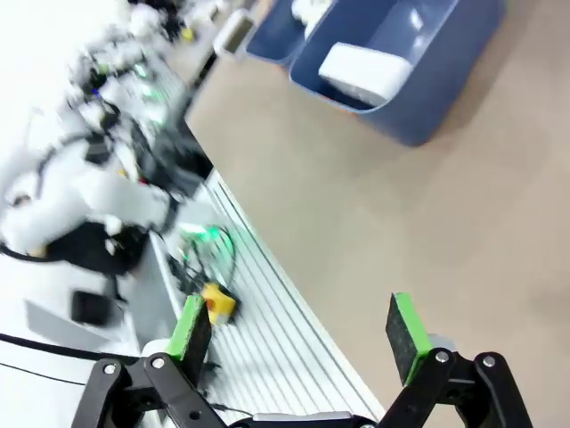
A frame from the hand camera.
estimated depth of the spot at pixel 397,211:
35 cm
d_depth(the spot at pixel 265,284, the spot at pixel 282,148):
18 cm
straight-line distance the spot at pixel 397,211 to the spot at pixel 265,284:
44 cm
